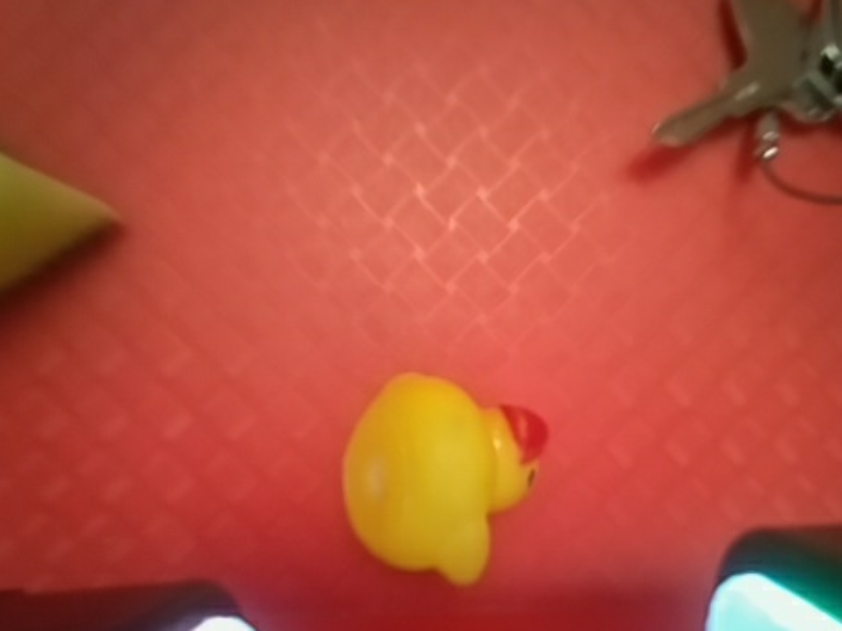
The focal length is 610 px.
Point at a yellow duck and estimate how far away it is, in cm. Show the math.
Position in the image: (424, 494)
Edge pixels: (400, 569), (467, 393)
Span in pixels = sqrt((467 - 400)**2 + (569 - 393)**2) = 188 px
Real span ~ 3.0 cm
Depth = focal length * real span / span in pixels = 610 * 3.0 / 188 = 9.7 cm
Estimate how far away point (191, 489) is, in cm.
10.9
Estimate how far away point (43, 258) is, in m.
0.098
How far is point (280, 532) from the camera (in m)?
0.111
